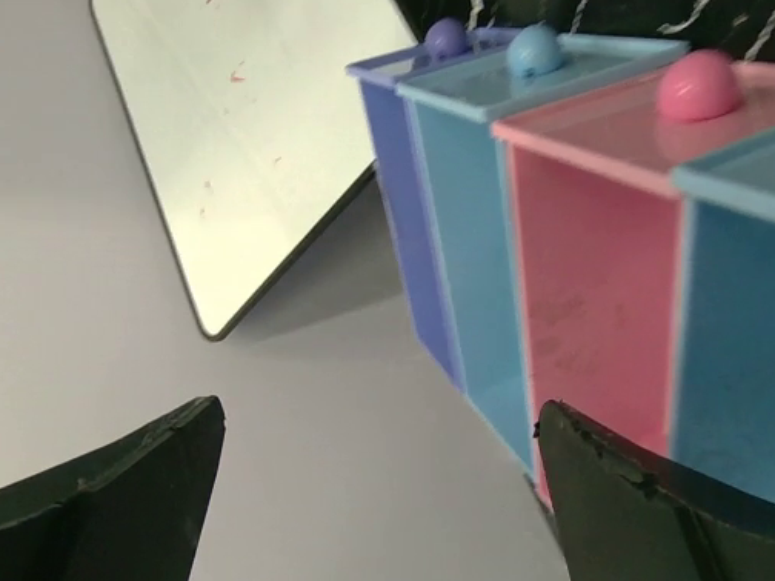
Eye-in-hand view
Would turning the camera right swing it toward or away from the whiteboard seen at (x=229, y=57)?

away from

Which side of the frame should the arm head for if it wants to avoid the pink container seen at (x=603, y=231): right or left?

left

